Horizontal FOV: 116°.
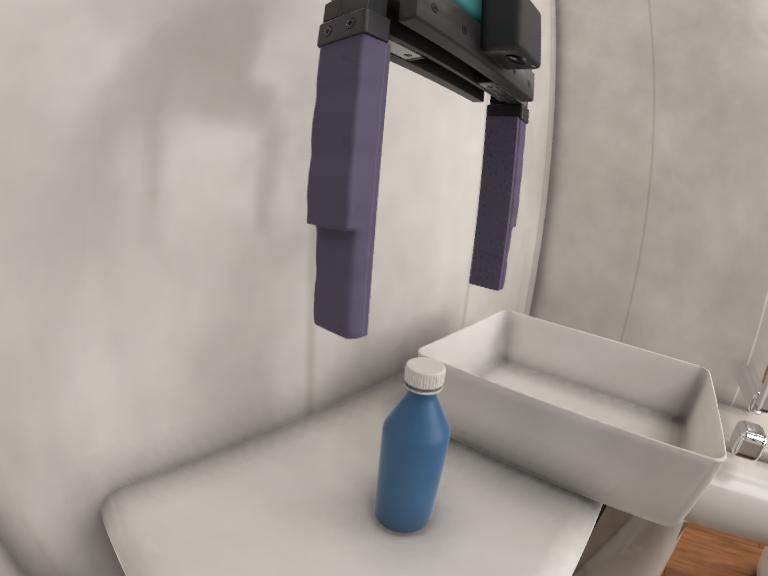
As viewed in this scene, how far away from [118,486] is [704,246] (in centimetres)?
94.4

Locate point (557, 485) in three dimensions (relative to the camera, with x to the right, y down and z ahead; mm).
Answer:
(154, 175, 282)

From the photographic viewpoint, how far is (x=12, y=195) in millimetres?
141

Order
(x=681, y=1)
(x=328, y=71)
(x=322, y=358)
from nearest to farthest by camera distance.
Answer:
(x=328, y=71)
(x=322, y=358)
(x=681, y=1)

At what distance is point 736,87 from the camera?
1.464 ft

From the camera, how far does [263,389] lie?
322 millimetres

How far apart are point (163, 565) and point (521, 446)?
294 millimetres

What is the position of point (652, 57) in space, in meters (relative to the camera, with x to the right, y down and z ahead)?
(0.562, -0.483, 0.553)

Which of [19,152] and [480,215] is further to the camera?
[480,215]

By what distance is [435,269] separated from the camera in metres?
0.49

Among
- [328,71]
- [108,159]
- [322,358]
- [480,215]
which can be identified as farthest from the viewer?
[322,358]

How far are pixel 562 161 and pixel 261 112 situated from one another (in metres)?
0.70

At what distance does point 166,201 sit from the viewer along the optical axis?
0.731ft

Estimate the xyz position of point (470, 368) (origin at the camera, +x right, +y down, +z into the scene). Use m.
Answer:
(0.109, 0.101, 0.464)

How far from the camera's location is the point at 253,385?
1.027 feet

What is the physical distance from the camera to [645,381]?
39.2 cm

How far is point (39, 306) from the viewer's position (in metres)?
0.17

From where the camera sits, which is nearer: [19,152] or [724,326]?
[19,152]

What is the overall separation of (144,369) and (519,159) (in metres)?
0.30

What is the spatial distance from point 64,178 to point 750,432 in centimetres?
83.1

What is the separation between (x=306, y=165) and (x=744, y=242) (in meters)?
0.79

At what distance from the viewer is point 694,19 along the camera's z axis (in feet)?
1.51

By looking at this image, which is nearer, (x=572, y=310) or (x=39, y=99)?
(x=39, y=99)
